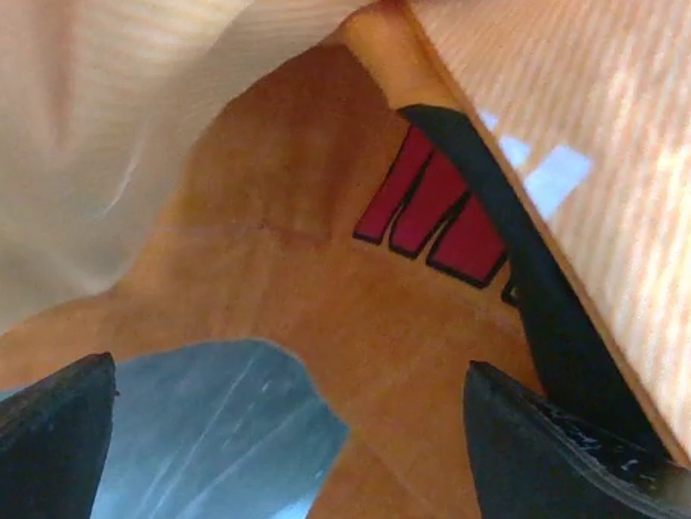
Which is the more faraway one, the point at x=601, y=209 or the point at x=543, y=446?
the point at x=601, y=209
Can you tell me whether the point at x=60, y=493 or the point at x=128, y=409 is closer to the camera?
the point at x=60, y=493
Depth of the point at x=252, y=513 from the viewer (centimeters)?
approx. 33.0cm
